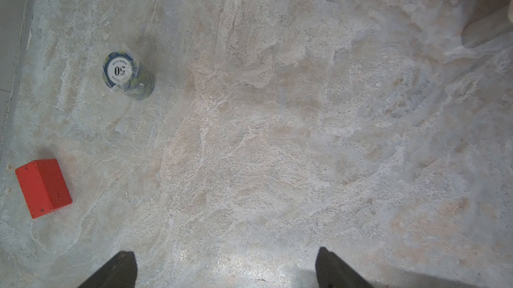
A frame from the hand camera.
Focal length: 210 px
How much does the red block at pixel 42,187 measure along its longest side, in centimeters? Answer in a sentence. In the real world, the longest dimension of the red block at pixel 42,187 is about 6 centimeters.
